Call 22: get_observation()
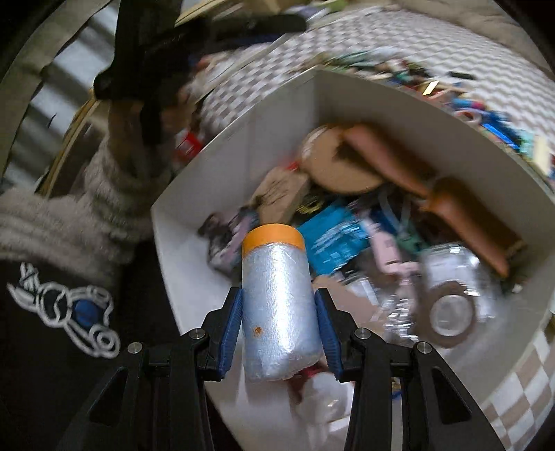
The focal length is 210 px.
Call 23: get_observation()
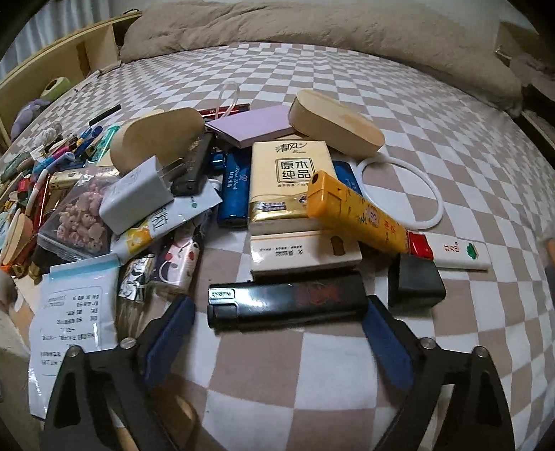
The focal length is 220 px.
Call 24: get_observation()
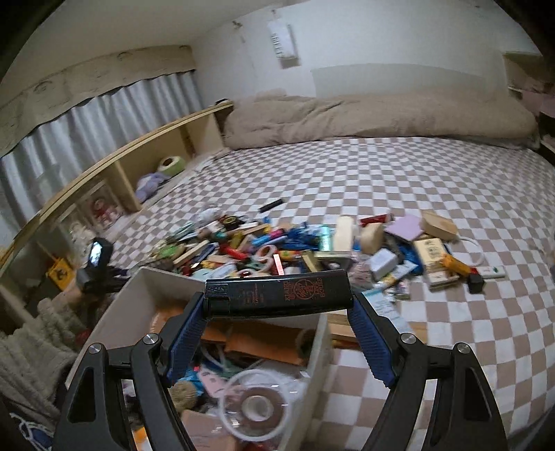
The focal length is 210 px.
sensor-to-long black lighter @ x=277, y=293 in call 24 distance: 0.10 metres
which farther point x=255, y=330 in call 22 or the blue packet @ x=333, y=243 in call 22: the blue packet @ x=333, y=243 in call 22
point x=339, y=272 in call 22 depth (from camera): 0.20 metres
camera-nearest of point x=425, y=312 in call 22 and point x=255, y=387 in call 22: point x=425, y=312 in call 22
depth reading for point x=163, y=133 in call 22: 0.16 metres
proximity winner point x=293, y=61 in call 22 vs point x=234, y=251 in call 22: point x=234, y=251 in call 22
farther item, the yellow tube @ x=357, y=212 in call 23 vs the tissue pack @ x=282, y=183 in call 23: the tissue pack
